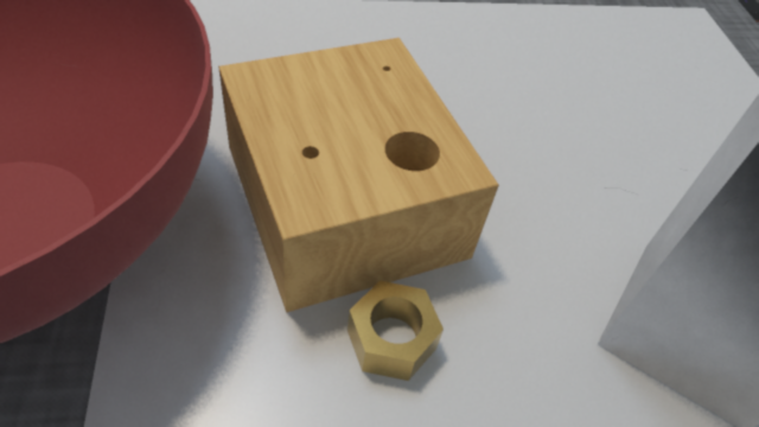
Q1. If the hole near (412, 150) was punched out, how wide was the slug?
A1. 2.7 cm.

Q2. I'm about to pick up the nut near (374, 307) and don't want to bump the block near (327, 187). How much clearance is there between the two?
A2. 0.9 cm.

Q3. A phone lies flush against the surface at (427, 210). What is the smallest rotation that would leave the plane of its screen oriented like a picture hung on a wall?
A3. 0 degrees.

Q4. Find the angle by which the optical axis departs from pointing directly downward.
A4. 40 degrees.

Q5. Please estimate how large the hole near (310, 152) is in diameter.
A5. 0.8 cm.

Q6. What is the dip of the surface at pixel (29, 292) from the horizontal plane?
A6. 84 degrees.

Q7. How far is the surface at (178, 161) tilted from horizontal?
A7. 88 degrees.

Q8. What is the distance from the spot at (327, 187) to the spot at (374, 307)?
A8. 6.1 cm.

